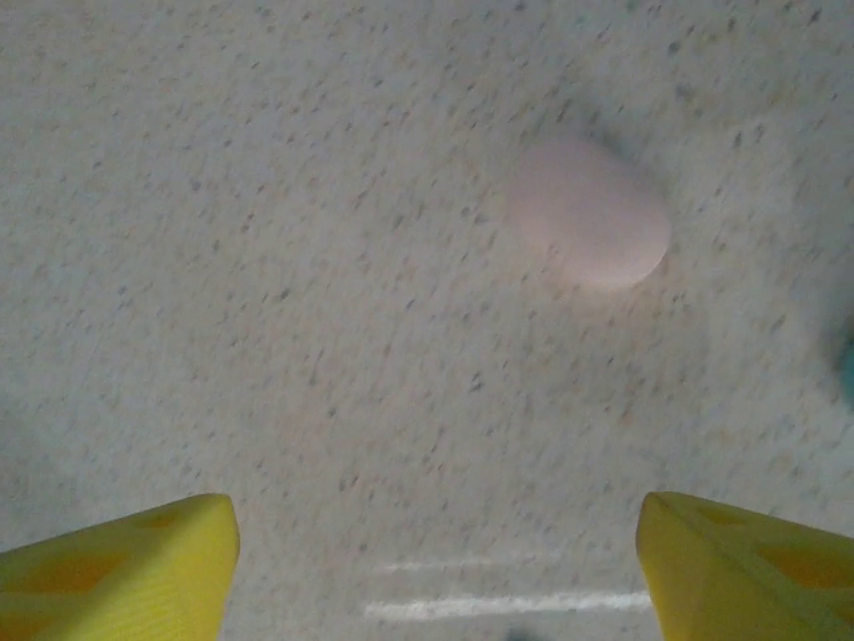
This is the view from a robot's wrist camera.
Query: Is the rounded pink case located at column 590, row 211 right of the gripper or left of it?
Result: Right, no doubt.
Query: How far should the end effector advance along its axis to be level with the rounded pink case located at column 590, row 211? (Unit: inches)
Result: The rounded pink case located at column 590, row 211: 4.1 in.
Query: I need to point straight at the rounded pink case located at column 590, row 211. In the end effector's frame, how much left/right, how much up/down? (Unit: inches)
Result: Move the gripper 2.0 in to the right and 1.2 in up.
